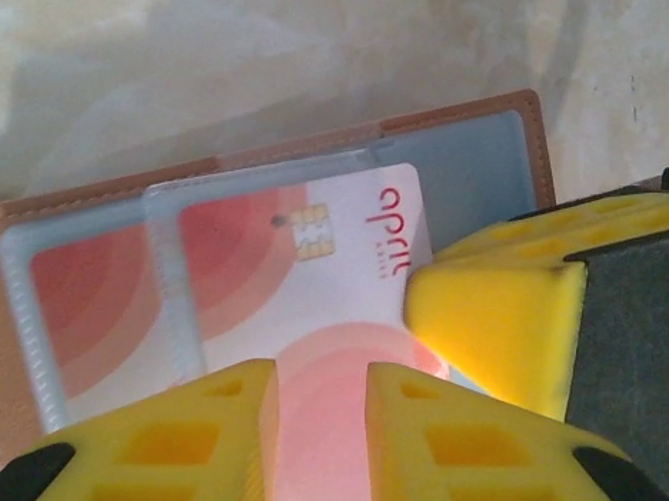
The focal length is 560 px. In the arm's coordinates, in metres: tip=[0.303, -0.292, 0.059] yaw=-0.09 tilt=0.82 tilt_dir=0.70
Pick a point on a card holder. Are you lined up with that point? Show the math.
Card holder: at (478, 157)
Where the gripper would land if lowered straight down: (242, 360)
Offset right in the picture ≈ 0.065 m
Offset up in the picture ≈ 0.047 m
Picture right, in the arm's axes = (cos(yaw), sin(yaw)) = (cos(-0.09), sin(-0.09)) = (0.996, -0.090)
Picture up, in the arm's axes = (-sin(yaw), cos(yaw)) = (0.090, 0.996)
Move = offset right × picture right + offset up × picture up = 0.065 × (0.996, -0.090) + 0.047 × (0.090, 0.996) = (0.069, 0.041) m
Target = tip + move = (0.303, -0.292) + (0.069, 0.041) = (0.372, -0.251) m
Length of the move = √(0.069² + 0.041²) = 0.080 m
Lined up (within 0.02 m)? 0.080 ≥ 0.02, so no
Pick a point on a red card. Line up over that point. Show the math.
Red card: at (299, 267)
Where the gripper would land if lowered straight down: (242, 360)
Offset right in the picture ≈ 0.011 m
Offset up in the picture ≈ 0.019 m
Picture right, in the arm's axes = (cos(yaw), sin(yaw)) = (cos(-0.09), sin(-0.09)) = (0.996, -0.090)
Picture up, in the arm's axes = (-sin(yaw), cos(yaw)) = (0.090, 0.996)
Move = offset right × picture right + offset up × picture up = 0.011 × (0.996, -0.090) + 0.019 × (0.090, 0.996) = (0.013, 0.018) m
Target = tip + move = (0.303, -0.292) + (0.013, 0.018) = (0.316, -0.274) m
Length of the move = √(0.013² + 0.018²) = 0.022 m
Lined up before the move (within 0.02 m)? 0.022 ≥ 0.02, so no
